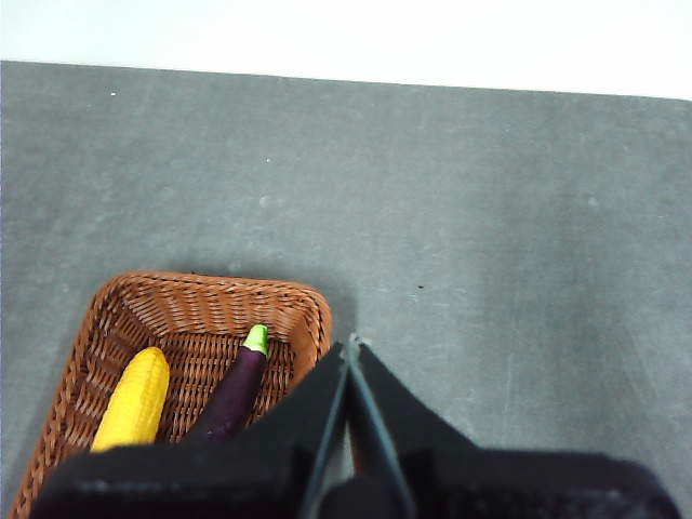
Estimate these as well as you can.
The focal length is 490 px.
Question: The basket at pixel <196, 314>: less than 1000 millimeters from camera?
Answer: Yes.

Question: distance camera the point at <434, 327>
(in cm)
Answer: It's 45.6 centimeters away.

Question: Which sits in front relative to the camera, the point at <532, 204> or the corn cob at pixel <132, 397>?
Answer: The corn cob at pixel <132, 397>, it seems.

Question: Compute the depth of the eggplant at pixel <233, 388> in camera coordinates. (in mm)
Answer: Maybe 376 millimeters.

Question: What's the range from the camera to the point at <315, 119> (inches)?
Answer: Its depth is about 22.8 inches.

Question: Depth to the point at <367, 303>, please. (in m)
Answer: Approximately 0.465 meters.

